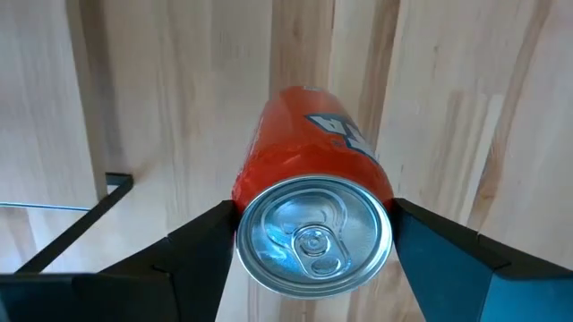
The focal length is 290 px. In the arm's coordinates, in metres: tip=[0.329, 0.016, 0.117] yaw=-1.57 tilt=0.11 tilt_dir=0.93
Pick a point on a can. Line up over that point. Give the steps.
Can: pixel (313, 193)
Where the gripper would land: (315, 214)
Gap right in the image ≈ -0.001 m
Gap up in the image ≈ 0.013 m
Image right, in the arm's axes = (cos(yaw), sin(yaw)) = (cos(-1.57), sin(-1.57)) = (0.001, -1.000)
Image up, in the arm's axes = (-sin(yaw), cos(yaw)) = (1.000, 0.001)
Move = gap right × image right + gap up × image up = -0.001 × (0.001, -1.000) + 0.013 × (1.000, 0.001) = (0.013, 0.001) m
New position = tip + move = (0.329, 0.016) + (0.013, 0.001) = (0.342, 0.017) m
Length of the move = √(0.013² + 0.001²) = 0.013 m
Lined up to begin with (within 0.02 m)? 0.013 < 0.02, so yes
